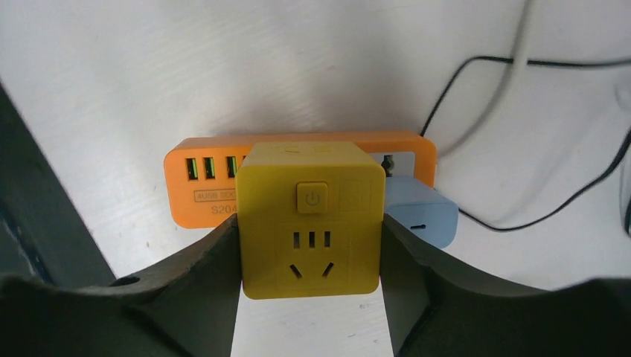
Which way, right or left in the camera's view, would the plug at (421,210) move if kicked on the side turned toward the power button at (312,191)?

right

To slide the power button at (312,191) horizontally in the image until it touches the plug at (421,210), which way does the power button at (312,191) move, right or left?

right

